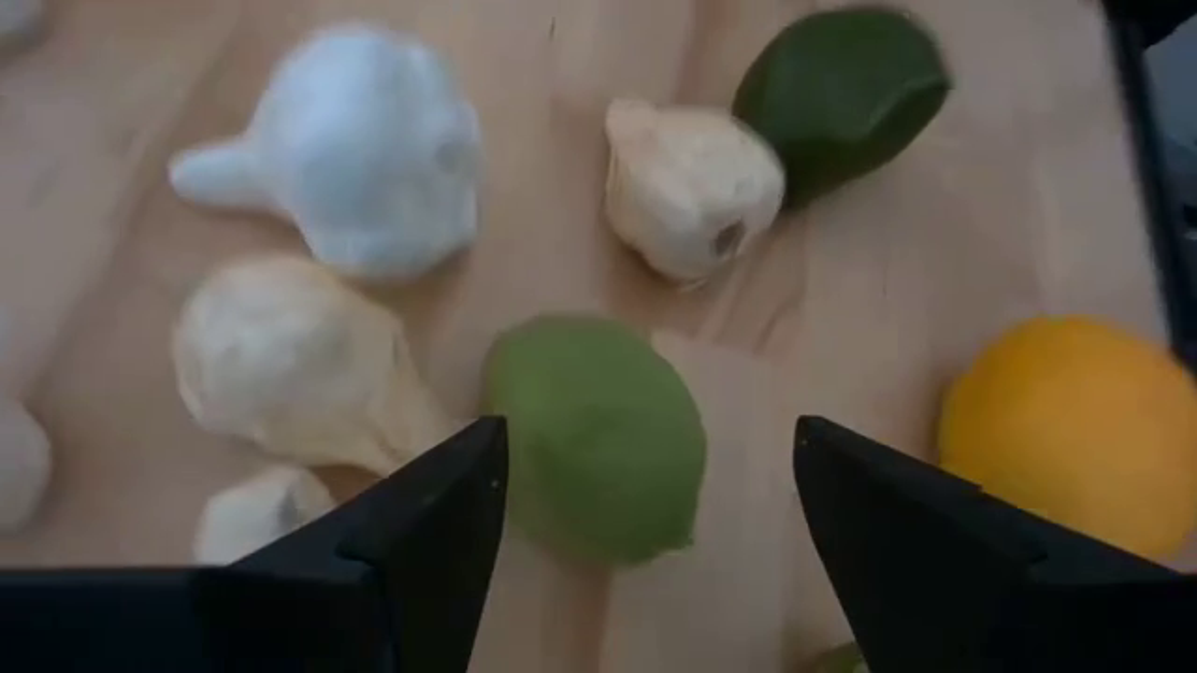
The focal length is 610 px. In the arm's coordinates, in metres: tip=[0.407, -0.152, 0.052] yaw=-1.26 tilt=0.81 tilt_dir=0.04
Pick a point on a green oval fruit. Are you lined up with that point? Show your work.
Green oval fruit: at (595, 436)
Going straight down, the gripper lands at: (632, 466)
Gap right in the picture ≈ -0.008 m
Gap up in the picture ≈ 0.006 m
Picture right, in the arm's axes = (cos(yaw), sin(yaw)) = (cos(-1.26), sin(-1.26)) = (0.306, -0.952)
Picture up, in the arm's axes = (-sin(yaw), cos(yaw)) = (0.952, 0.306)
Move = gap right × picture right + gap up × picture up = -0.008 × (0.306, -0.952) + 0.006 × (0.952, 0.306) = (0.003, 0.009) m
New position = tip + move = (0.407, -0.152) + (0.003, 0.009) = (0.410, -0.143) m
Distance to move = √(0.003² + 0.009²) = 0.009 m
Lined up (within 0.02 m)? 0.009 < 0.02, so yes
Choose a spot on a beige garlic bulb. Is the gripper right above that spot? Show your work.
Beige garlic bulb: at (300, 365)
Going straight down, the gripper lands at: (632, 466)
Gap right in the picture ≈ -0.070 m
Gap up in the picture ≈ 0.023 m
Picture right, in the arm's axes = (cos(yaw), sin(yaw)) = (cos(-1.26), sin(-1.26)) = (0.306, -0.952)
Picture up, in the arm's axes = (-sin(yaw), cos(yaw)) = (0.952, 0.306)
Move = gap right × picture right + gap up × picture up = -0.070 × (0.306, -0.952) + 0.023 × (0.952, 0.306) = (0.000, 0.074) m
New position = tip + move = (0.407, -0.152) + (0.000, 0.074) = (0.407, -0.078) m
Distance to move = √(0.000² + 0.074²) = 0.074 m
Lined up (within 0.02 m)? 0.074 ≥ 0.02, so no
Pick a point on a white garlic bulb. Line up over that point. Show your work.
White garlic bulb: at (365, 141)
Going straight down, the gripper lands at: (632, 466)
Gap right in the picture ≈ -0.059 m
Gap up in the picture ≈ 0.060 m
Picture right, in the arm's axes = (cos(yaw), sin(yaw)) = (cos(-1.26), sin(-1.26)) = (0.306, -0.952)
Picture up, in the arm's axes = (-sin(yaw), cos(yaw)) = (0.952, 0.306)
Move = gap right × picture right + gap up × picture up = -0.059 × (0.306, -0.952) + 0.060 × (0.952, 0.306) = (0.039, 0.075) m
New position = tip + move = (0.407, -0.152) + (0.039, 0.075) = (0.446, -0.077) m
Distance to move = √(0.039² + 0.075²) = 0.085 m
Lined up already (within 0.02 m)? 0.085 ≥ 0.02, so no
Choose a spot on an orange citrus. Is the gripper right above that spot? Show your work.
Orange citrus: at (1076, 430)
Going straight down, the gripper lands at: (632, 466)
Gap right in the picture ≈ 0.106 m
Gap up in the picture ≈ 0.011 m
Picture right, in the arm's axes = (cos(yaw), sin(yaw)) = (cos(-1.26), sin(-1.26)) = (0.306, -0.952)
Picture up, in the arm's axes = (-sin(yaw), cos(yaw)) = (0.952, 0.306)
Move = gap right × picture right + gap up × picture up = 0.106 × (0.306, -0.952) + 0.011 × (0.952, 0.306) = (0.043, -0.098) m
New position = tip + move = (0.407, -0.152) + (0.043, -0.098) = (0.450, -0.250) m
Distance to move = √(0.043² + (-0.098)²) = 0.107 m
Lined up (within 0.02 m)? 0.107 ≥ 0.02, so no
